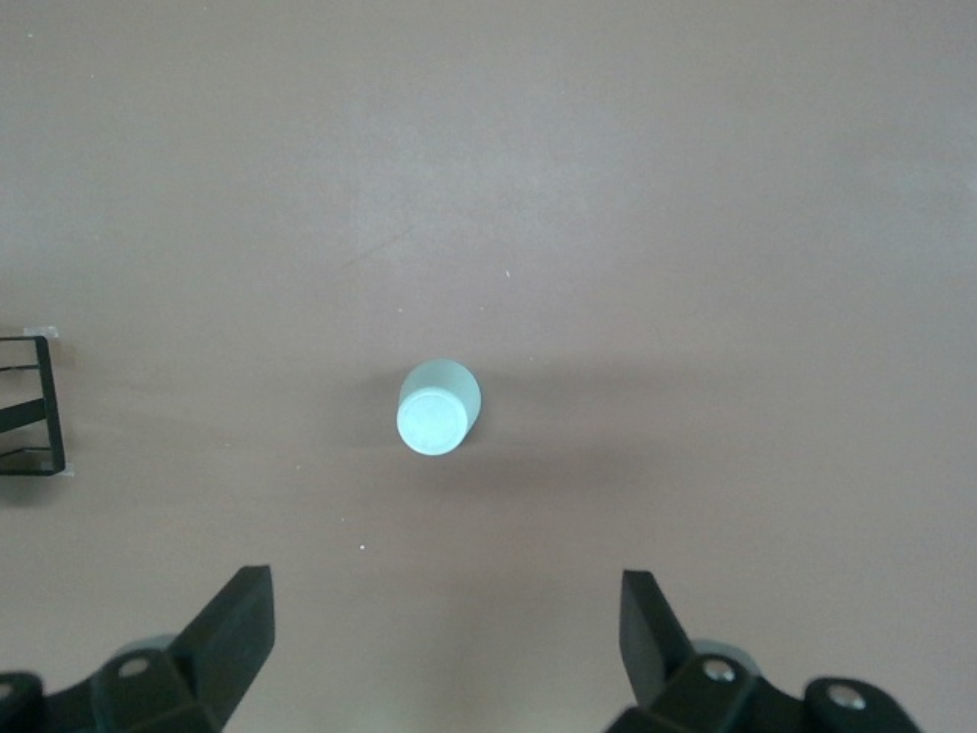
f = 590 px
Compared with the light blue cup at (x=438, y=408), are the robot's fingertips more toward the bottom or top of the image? The robot's fingertips are closer to the bottom edge than the light blue cup at (x=438, y=408).
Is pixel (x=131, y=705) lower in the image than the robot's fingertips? Yes.
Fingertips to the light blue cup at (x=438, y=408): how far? Around 30.6 cm to the light blue cup at (x=438, y=408).
